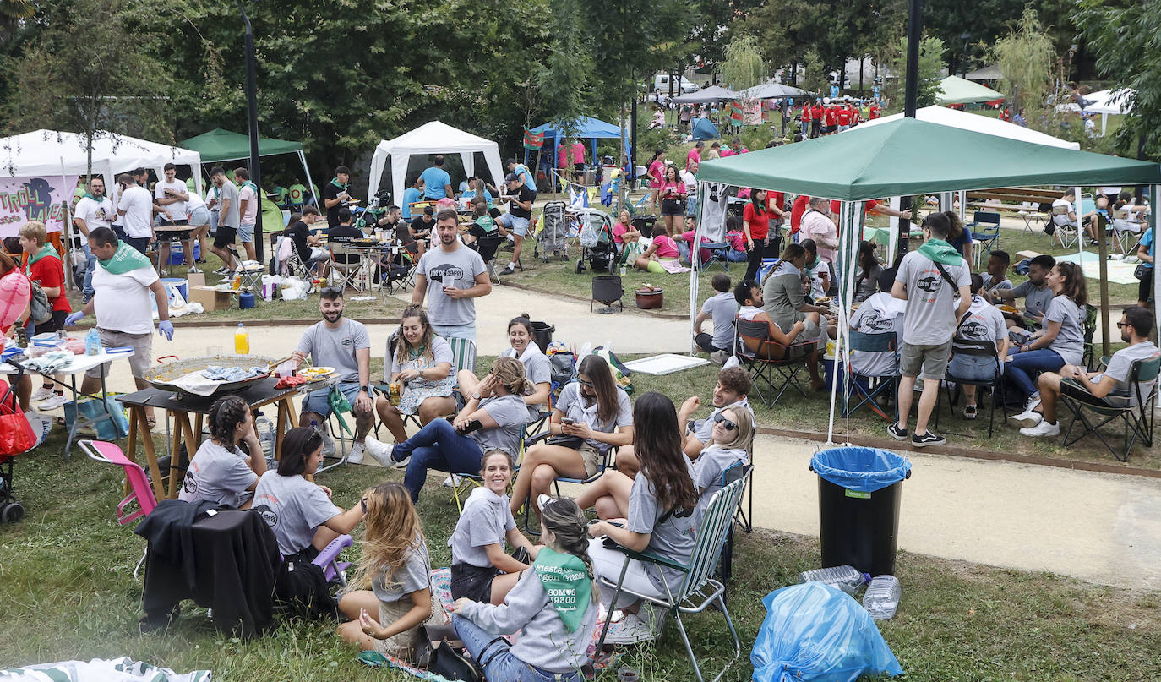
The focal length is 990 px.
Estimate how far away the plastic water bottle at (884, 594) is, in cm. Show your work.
Edges: (881, 575), (881, 619)
Real span ≈ 23.8 cm
Span in pixels = 619 - 575 = 44 px
Depth = focal length · real span / span in pixels = 990 · 23.8 / 44 = 535.5 cm
